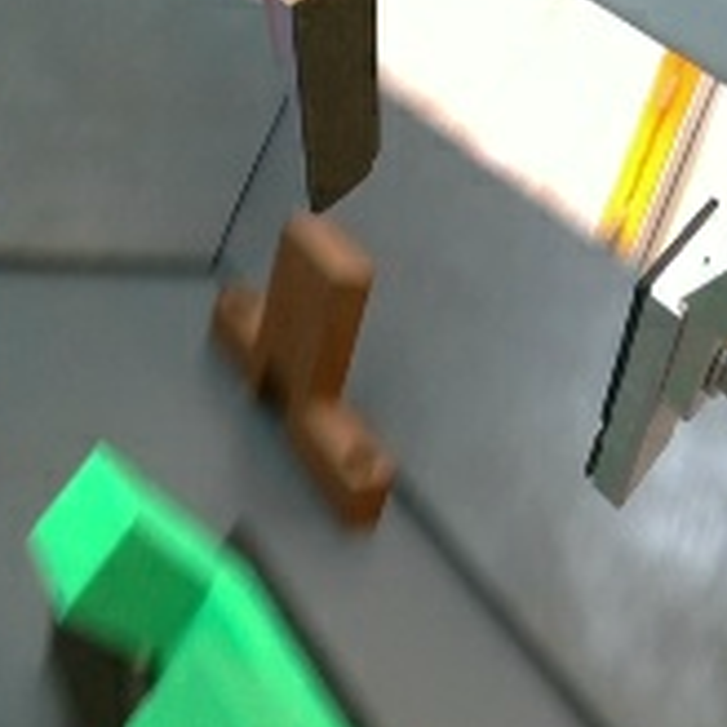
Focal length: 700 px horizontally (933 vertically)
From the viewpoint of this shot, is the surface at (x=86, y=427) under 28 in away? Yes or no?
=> Yes
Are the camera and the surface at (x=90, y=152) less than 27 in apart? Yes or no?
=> Yes
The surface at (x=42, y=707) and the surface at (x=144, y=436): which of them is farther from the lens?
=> The surface at (x=144, y=436)
